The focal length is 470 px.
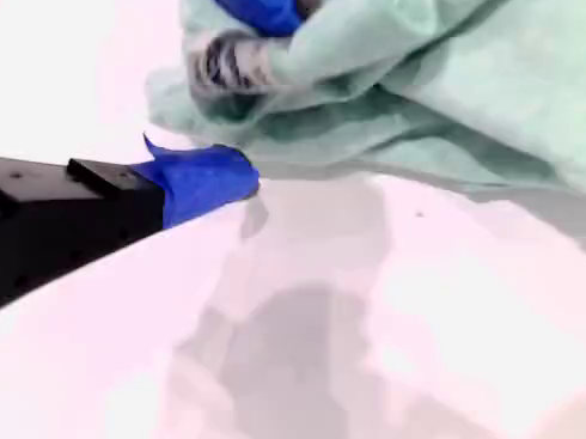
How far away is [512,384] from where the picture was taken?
0.269ft

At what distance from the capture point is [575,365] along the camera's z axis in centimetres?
7.7

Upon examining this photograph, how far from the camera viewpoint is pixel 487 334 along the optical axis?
85 millimetres

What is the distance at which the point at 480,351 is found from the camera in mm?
86

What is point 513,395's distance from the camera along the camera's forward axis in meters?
0.082

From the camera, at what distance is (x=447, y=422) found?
8.8 centimetres

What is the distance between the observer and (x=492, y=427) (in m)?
0.084

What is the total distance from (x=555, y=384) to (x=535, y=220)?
0.089 ft

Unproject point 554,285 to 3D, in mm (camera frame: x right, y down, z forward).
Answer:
(44, 11, 81)

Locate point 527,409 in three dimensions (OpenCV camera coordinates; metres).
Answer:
(0.039, 0.031, 0.080)

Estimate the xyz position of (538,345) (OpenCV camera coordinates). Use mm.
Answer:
(41, 21, 81)

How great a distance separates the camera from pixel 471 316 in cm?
8.7

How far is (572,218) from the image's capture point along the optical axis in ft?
0.265
